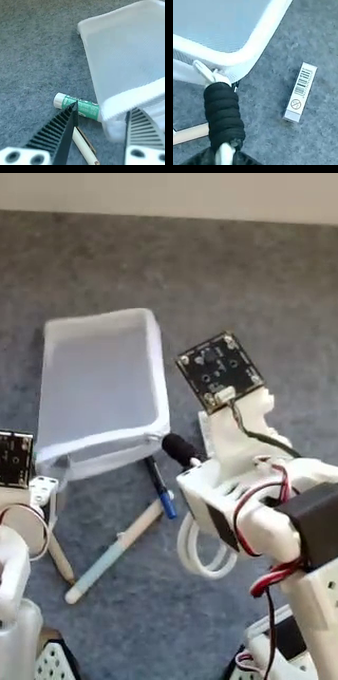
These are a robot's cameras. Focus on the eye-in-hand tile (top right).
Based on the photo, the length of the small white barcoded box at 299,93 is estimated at 61 mm.
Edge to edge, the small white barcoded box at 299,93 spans 16 mm.
